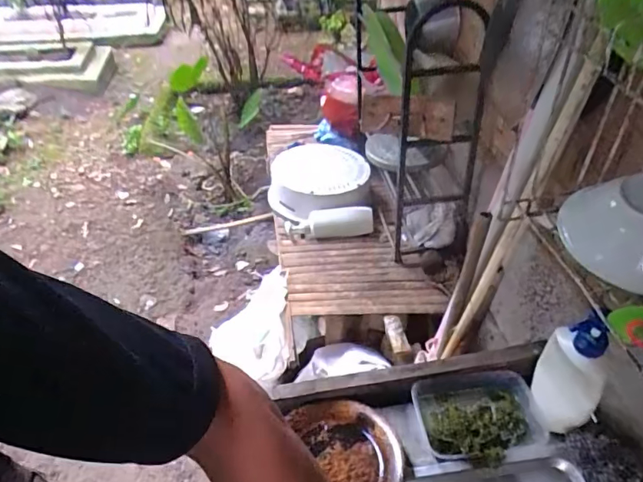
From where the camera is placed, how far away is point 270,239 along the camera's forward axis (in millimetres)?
2213

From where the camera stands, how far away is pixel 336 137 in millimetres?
1646

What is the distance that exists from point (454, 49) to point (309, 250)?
669 mm

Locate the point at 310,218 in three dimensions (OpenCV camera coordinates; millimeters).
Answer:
(-31, -65, 1361)

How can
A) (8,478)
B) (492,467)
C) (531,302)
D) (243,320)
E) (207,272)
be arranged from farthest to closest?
(207,272) > (243,320) > (531,302) > (492,467) > (8,478)

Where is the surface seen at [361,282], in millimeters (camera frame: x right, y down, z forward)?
(102, 107, 1206)

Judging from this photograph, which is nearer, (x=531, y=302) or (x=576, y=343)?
(x=576, y=343)

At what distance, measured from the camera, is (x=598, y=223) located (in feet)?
1.754

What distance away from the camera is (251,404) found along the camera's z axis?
32.5cm

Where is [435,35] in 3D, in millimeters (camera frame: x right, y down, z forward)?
(281, -505, 1162)

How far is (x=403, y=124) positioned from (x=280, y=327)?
551mm

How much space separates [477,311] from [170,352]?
0.661 meters

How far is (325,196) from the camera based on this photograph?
1.345 m

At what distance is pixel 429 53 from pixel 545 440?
960 mm

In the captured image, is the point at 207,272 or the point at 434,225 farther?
the point at 207,272

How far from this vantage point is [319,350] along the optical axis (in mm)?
1197

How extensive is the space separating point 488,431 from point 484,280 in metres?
0.247

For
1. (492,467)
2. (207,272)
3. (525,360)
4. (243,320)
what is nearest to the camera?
(492,467)

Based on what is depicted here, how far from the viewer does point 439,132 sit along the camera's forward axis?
1.055m

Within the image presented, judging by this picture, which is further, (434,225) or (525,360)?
(434,225)

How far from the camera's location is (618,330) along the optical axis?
0.455 metres

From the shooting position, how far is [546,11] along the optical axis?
66.2cm

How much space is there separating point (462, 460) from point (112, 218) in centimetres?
253.2
